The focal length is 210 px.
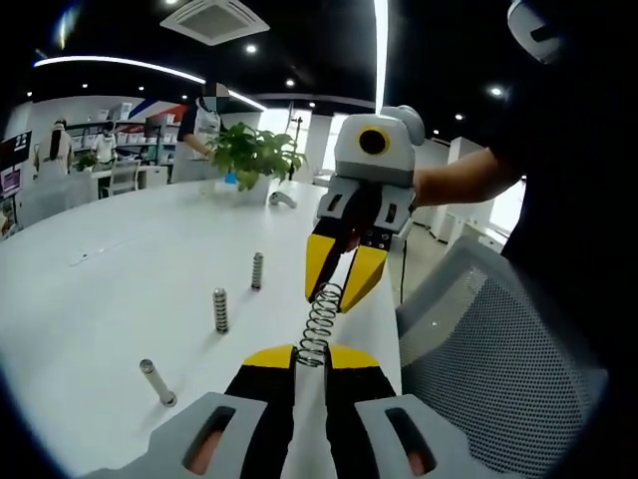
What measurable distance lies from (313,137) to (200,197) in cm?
500.4

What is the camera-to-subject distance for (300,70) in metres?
3.203

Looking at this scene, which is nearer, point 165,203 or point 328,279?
point 328,279

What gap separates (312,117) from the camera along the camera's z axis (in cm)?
485.6

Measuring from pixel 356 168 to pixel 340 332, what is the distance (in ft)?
0.641

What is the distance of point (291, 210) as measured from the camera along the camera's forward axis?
0.832 m

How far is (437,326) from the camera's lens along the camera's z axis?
255 mm

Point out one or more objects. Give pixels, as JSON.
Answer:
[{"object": "bare pin", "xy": [155, 378]}, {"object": "grey mesh chair", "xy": [498, 359]}, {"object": "spring", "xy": [320, 321]}]

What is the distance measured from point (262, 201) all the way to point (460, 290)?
2.535 ft

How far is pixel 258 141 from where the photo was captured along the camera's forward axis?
2.337 feet

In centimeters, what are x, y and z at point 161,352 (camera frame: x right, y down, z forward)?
(-16.1, 11.0, 15.6)

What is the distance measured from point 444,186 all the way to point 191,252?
46.1 centimetres

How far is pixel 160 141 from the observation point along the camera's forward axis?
8.628ft

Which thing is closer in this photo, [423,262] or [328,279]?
[328,279]

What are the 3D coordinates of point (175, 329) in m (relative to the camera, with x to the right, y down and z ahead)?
(-0.162, 0.095, 0.191)

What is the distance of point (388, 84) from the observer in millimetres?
3006

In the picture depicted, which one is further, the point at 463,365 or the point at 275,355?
the point at 463,365

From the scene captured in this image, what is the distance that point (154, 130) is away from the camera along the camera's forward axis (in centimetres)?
239.7
